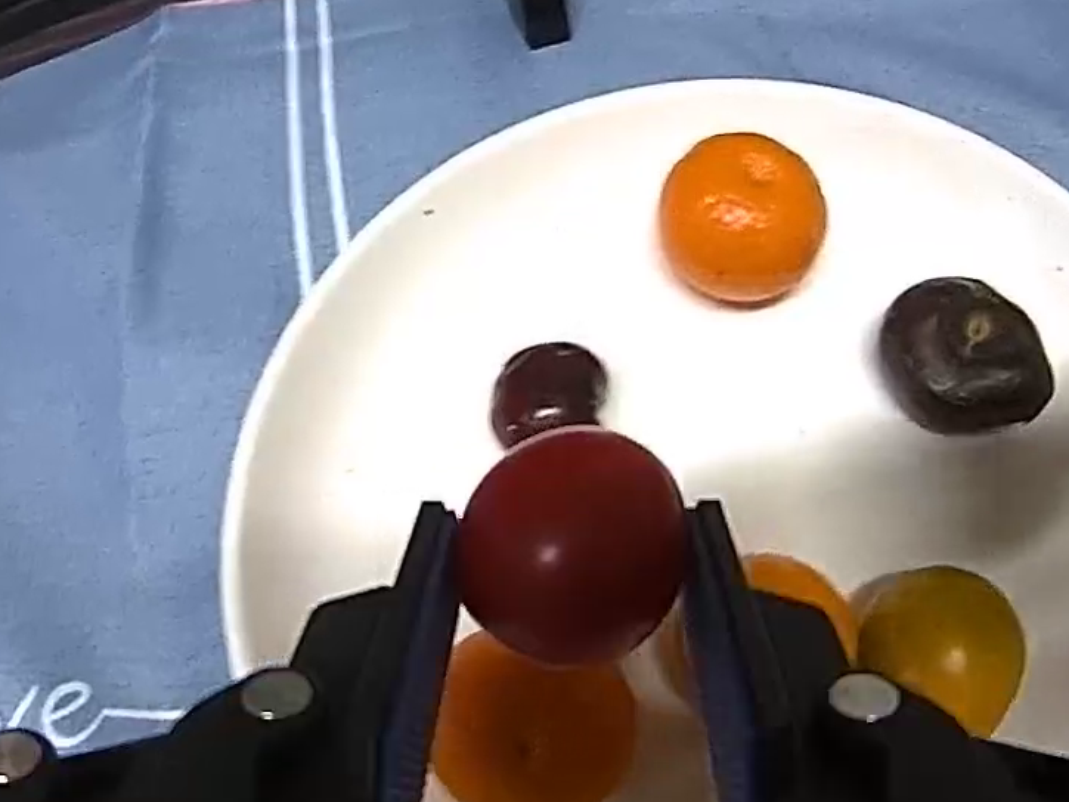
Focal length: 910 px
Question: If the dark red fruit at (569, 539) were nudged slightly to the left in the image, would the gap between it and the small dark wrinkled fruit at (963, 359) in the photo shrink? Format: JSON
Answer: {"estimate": "no"}

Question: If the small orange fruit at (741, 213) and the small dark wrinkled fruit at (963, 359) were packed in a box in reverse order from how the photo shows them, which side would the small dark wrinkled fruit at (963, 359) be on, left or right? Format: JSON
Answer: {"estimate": "left"}

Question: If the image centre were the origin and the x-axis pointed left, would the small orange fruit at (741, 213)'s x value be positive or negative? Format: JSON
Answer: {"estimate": "negative"}

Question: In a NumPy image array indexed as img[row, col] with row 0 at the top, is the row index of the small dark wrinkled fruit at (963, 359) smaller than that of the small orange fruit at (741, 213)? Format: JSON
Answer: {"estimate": "no"}

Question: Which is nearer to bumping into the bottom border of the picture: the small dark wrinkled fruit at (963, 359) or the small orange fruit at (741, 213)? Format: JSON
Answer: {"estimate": "the small dark wrinkled fruit"}

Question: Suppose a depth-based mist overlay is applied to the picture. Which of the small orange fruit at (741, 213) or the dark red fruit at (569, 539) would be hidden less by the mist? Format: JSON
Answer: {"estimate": "the dark red fruit"}

